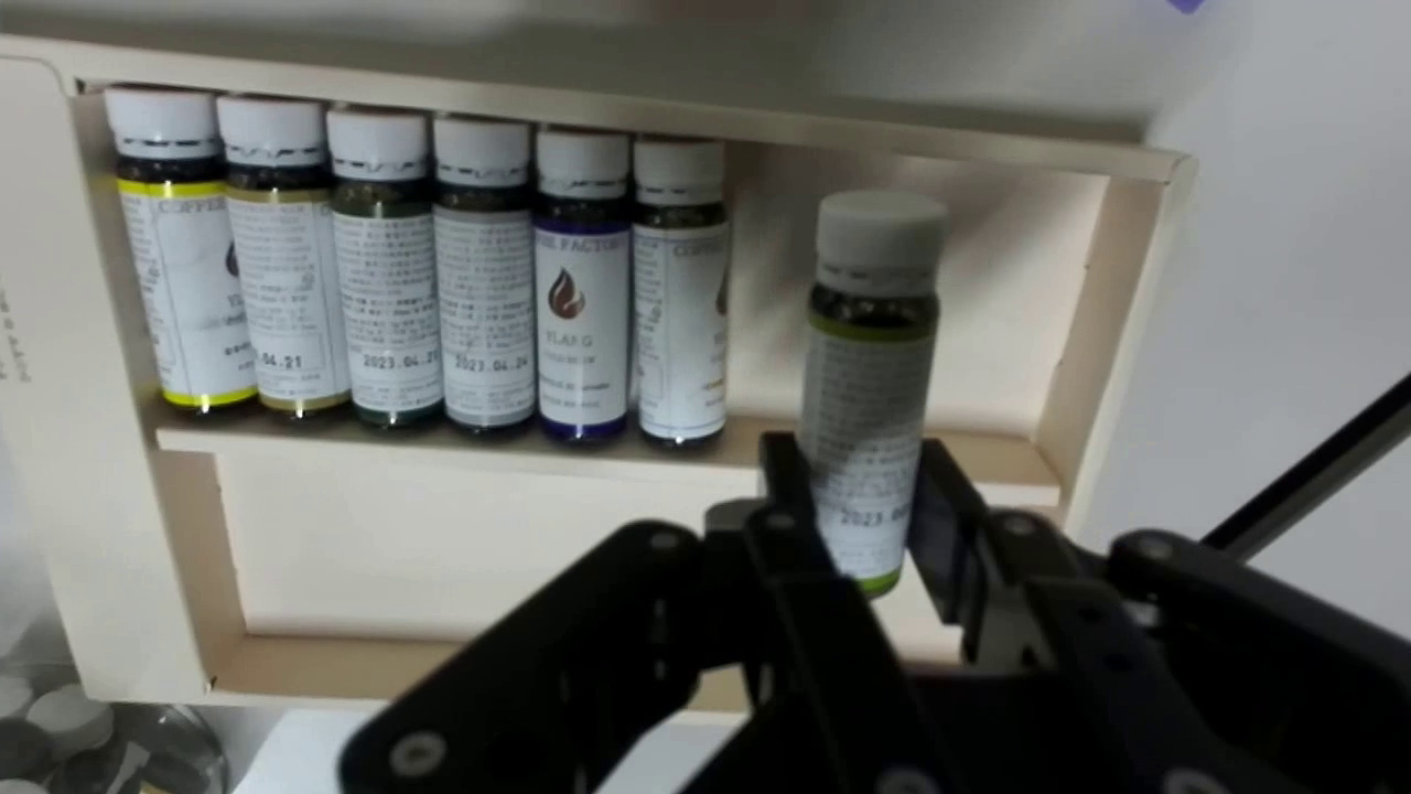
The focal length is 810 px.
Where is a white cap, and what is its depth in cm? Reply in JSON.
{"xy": [879, 224], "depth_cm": 14.6}
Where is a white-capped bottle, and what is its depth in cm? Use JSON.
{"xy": [678, 167], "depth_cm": 18.6}
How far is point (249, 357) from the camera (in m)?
0.208
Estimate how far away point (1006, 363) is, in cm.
23.1
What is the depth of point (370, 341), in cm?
20.1
